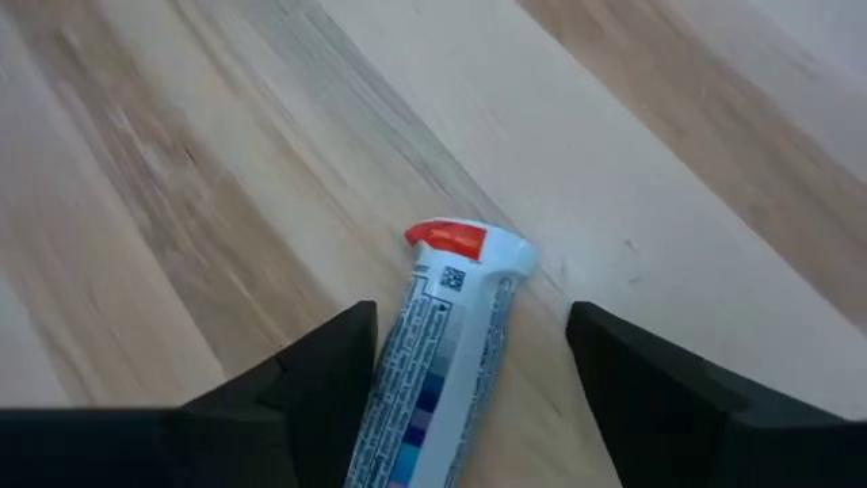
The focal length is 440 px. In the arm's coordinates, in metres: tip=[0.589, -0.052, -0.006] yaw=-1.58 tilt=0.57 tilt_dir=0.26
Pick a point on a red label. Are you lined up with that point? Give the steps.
Red label: pixel (455, 237)
Going straight down, the gripper lands at: (475, 320)
Offset right in the image ≈ -0.003 m
Offset up in the image ≈ 0.018 m
Image right, in the arm's axes = (cos(yaw), sin(yaw)) = (cos(-1.58), sin(-1.58)) = (-0.009, -1.000)
Image up, in the arm's axes = (-sin(yaw), cos(yaw)) = (1.000, -0.009)
Move = offset right · image right + offset up · image up = -0.003 · (-0.009, -1.000) + 0.018 · (1.000, -0.009) = (0.018, 0.003) m
New position = tip + move = (0.589, -0.052) + (0.018, 0.003) = (0.607, -0.049) m
Length of the move = √(0.018² + 0.003²) = 0.018 m
Lined up (within 0.02 m)? 0.018 < 0.02, so yes
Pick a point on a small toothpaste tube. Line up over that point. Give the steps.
Small toothpaste tube: pixel (440, 358)
Going straight down, the gripper lands at: (475, 320)
Offset right in the image ≈ -0.007 m
Offset up in the image ≈ -0.009 m
Image right, in the arm's axes = (cos(yaw), sin(yaw)) = (cos(-1.58), sin(-1.58)) = (-0.009, -1.000)
Image up, in the arm's axes = (-sin(yaw), cos(yaw)) = (1.000, -0.009)
Move = offset right · image right + offset up · image up = -0.007 · (-0.009, -1.000) + (-0.009) · (1.000, -0.009) = (-0.009, 0.007) m
New position = tip + move = (0.589, -0.052) + (-0.009, 0.007) = (0.580, -0.045) m
Length of the move = √((-0.009)² + 0.007²) = 0.011 m
Lined up before moving (within 0.02 m)? 0.011 < 0.02, so yes
